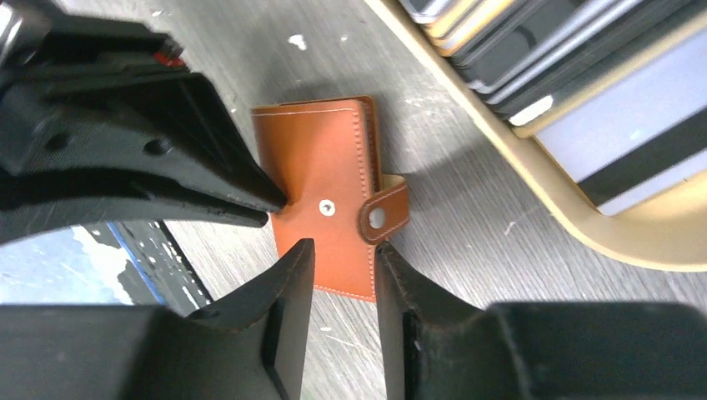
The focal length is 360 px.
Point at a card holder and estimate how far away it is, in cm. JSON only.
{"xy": [344, 210], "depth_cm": 18.0}
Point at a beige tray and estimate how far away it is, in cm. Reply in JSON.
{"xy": [654, 237], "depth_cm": 12.6}
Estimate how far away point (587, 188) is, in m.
0.140
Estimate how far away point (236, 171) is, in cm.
17.3
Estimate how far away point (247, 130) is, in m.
0.223
